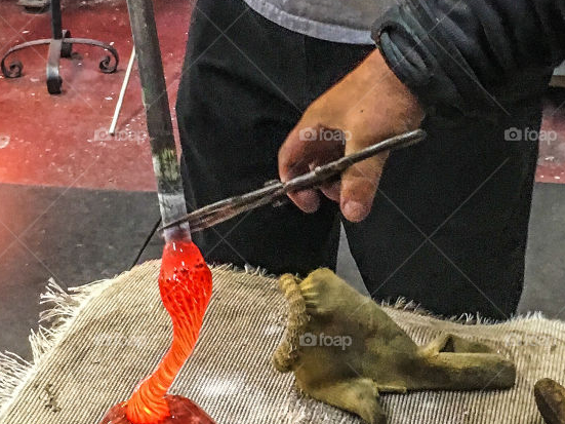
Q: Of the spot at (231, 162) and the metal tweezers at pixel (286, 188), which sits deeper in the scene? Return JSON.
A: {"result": "spot at (231, 162)"}
